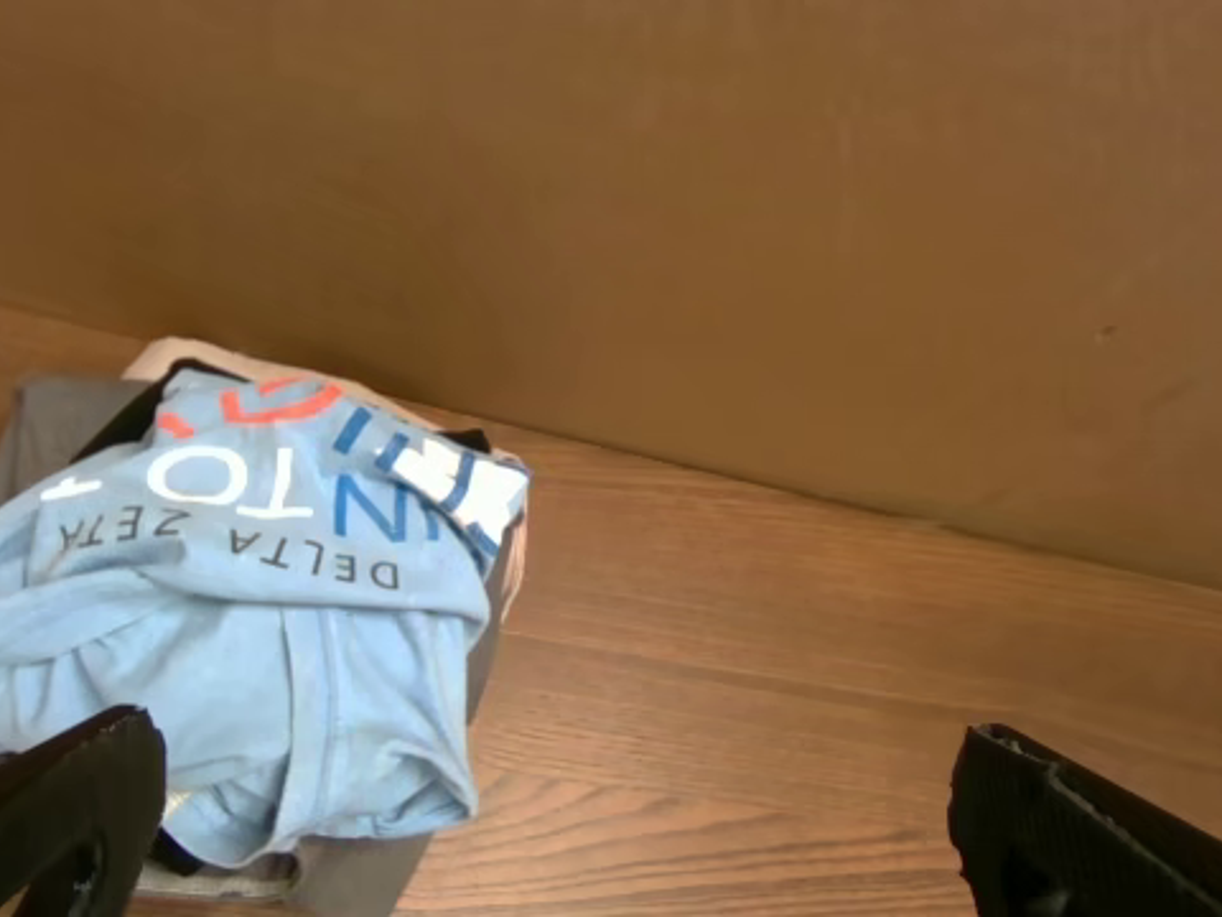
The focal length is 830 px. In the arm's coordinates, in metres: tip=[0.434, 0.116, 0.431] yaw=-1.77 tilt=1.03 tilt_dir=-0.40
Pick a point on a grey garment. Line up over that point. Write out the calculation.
Grey garment: pixel (352, 874)
Spot straight below the gripper: (306, 907)
Gap right in the picture ≈ 0.017 m
Gap up in the picture ≈ 0.013 m
Picture right, in the arm's axes = (cos(yaw), sin(yaw)) = (cos(-1.77), sin(-1.77)) = (-0.198, -0.980)
Picture up, in the arm's axes = (-sin(yaw), cos(yaw)) = (0.980, -0.198)
Move = gap right × picture right + gap up × picture up = 0.017 × (-0.198, -0.980) + 0.013 × (0.980, -0.198) = (0.009, -0.019) m
Goal = tip + move = (0.434, 0.116) + (0.009, -0.019) = (0.443, 0.097) m
Distance to move = √(0.009² + (-0.019)²) = 0.021 m
Lined up before moving (within 0.02 m)? 0.021 ≥ 0.02, so no
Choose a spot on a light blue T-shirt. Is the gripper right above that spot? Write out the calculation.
Light blue T-shirt: pixel (222, 582)
Spot straight below the gripper: (306, 907)
Gap right in the picture ≈ -0.061 m
Gap up in the picture ≈ 0.105 m
Picture right, in the arm's axes = (cos(yaw), sin(yaw)) = (cos(-1.77), sin(-1.77)) = (-0.198, -0.980)
Picture up, in the arm's axes = (-sin(yaw), cos(yaw)) = (0.980, -0.198)
Move = gap right × picture right + gap up × picture up = -0.061 × (-0.198, -0.980) + 0.105 × (0.980, -0.198) = (0.115, 0.039) m
Goal = tip + move = (0.434, 0.116) + (0.115, 0.039) = (0.549, 0.155) m
Distance to move = √(0.115² + 0.039²) = 0.121 m
Lined up (within 0.02 m)? 0.121 ≥ 0.02, so no
